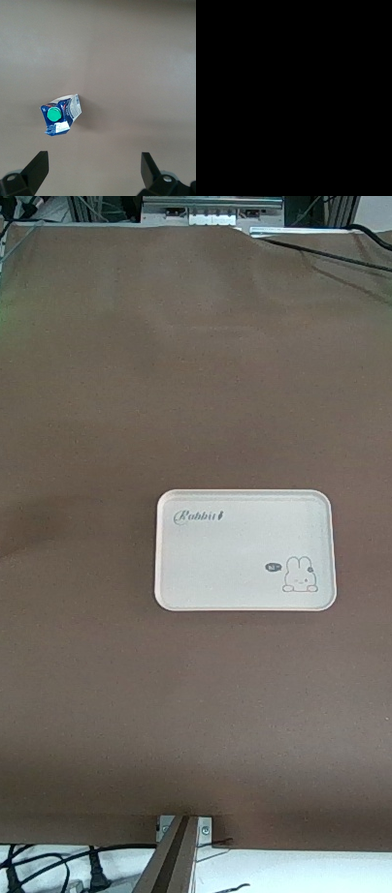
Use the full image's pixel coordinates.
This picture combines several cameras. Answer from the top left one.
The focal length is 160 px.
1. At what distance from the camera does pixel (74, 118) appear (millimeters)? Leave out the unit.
496
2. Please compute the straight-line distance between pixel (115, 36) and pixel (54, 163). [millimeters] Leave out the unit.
516
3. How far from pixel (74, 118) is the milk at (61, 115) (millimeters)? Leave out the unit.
112
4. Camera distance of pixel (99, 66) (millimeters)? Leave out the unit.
554
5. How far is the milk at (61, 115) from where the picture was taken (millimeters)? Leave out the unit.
387
